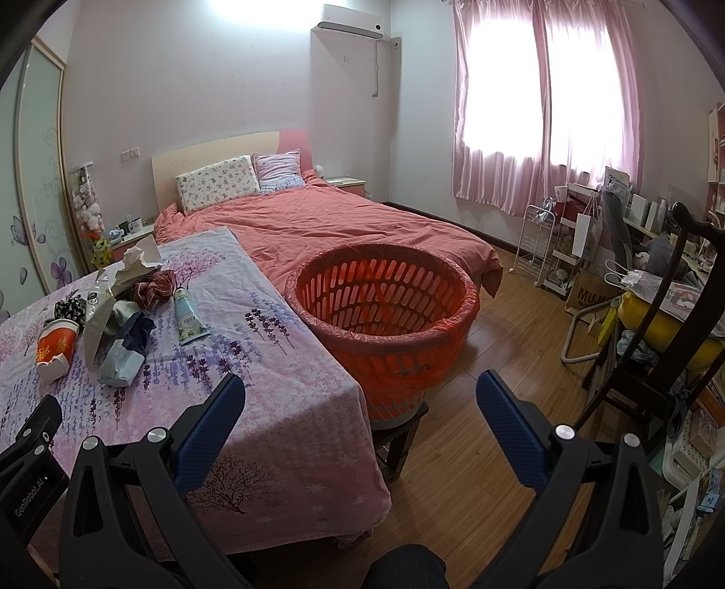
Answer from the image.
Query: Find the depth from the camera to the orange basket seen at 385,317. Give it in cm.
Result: Roughly 56 cm.
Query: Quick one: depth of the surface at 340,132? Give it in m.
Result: Roughly 2.57 m.
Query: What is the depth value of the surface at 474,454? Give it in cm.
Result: Roughly 80 cm.
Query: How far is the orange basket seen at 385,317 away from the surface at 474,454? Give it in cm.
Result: Roughly 65 cm.
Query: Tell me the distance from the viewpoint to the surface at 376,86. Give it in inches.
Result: Roughly 99 in.
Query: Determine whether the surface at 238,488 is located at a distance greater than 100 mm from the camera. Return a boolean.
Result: True
